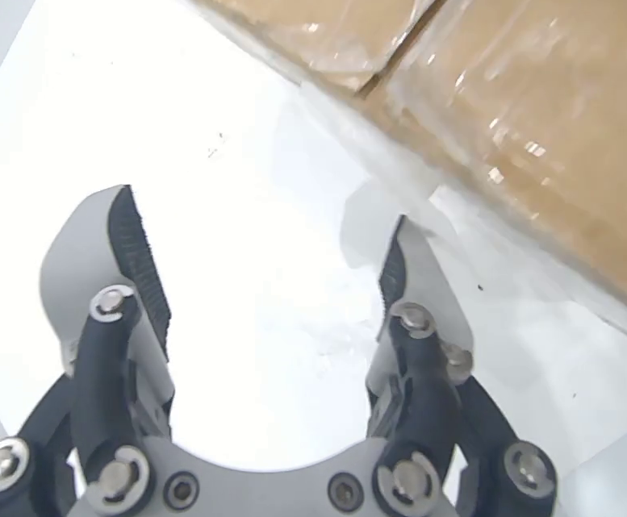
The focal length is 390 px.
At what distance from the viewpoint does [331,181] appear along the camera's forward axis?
0.268 meters

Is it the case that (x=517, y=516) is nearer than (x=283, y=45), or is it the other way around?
(x=517, y=516)

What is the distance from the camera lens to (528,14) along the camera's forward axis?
0.259ft

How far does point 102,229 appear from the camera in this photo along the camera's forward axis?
91 mm

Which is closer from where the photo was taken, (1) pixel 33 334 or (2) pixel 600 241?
(2) pixel 600 241

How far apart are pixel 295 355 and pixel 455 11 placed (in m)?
0.245

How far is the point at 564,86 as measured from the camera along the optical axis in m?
0.079

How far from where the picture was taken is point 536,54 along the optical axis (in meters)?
0.080

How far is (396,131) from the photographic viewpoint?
0.098 m

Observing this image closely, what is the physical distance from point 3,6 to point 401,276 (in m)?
1.793

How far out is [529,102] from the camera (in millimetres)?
82

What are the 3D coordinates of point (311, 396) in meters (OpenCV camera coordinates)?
(-0.002, 0.099, 0.289)

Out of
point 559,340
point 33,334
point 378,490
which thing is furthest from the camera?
point 33,334

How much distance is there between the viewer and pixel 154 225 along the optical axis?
31.4 cm

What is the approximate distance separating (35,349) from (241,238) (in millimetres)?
270

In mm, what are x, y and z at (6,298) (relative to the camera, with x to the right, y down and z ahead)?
(-332, 46, 379)

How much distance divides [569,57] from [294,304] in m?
0.229

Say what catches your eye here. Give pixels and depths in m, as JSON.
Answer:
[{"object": "closed cardboard box", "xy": [570, 33], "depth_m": 0.077}]
